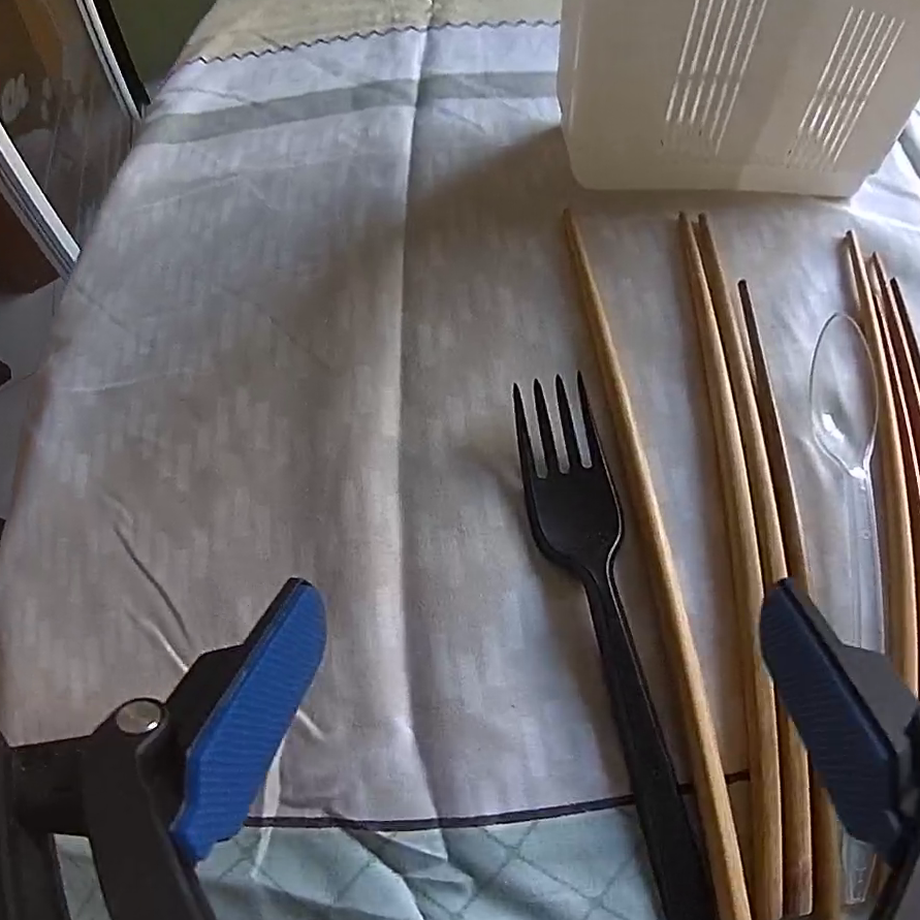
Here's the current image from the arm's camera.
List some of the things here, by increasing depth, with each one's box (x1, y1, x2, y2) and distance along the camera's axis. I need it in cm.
- wooden chopstick: [696, 215, 813, 916], 14.7 cm
- wooden chopstick: [844, 231, 919, 693], 16.5 cm
- clear plastic spoon: [810, 313, 882, 906], 20.0 cm

